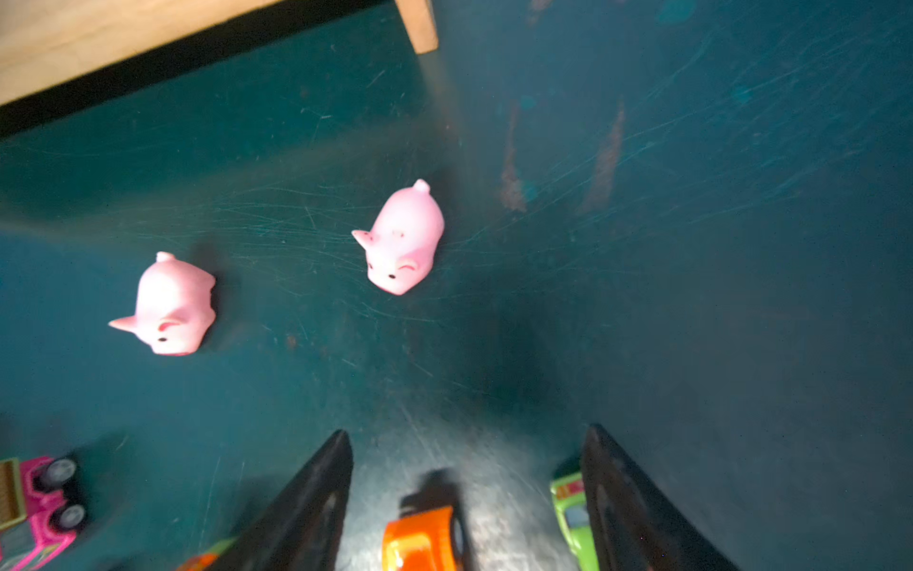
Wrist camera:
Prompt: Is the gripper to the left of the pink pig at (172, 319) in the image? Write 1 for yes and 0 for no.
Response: 0

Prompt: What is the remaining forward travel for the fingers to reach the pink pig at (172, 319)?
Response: 2.7 inches

